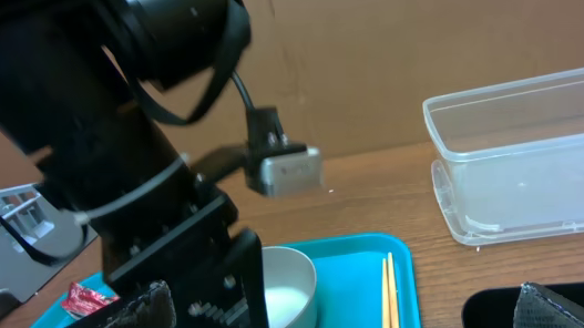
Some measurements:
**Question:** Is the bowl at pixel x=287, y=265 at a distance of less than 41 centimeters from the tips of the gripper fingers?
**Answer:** yes

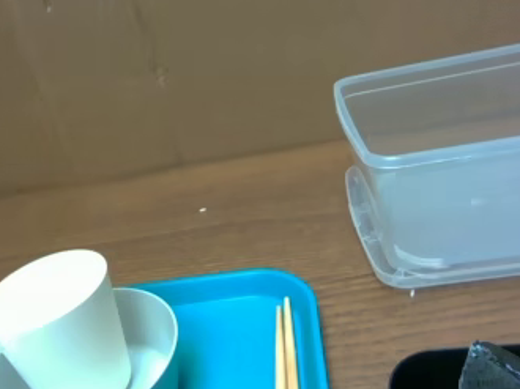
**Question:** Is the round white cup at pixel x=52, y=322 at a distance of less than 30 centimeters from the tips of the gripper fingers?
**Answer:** yes

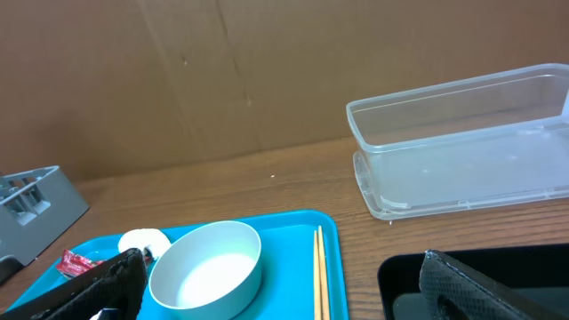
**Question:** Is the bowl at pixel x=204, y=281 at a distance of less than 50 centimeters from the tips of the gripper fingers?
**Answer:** yes

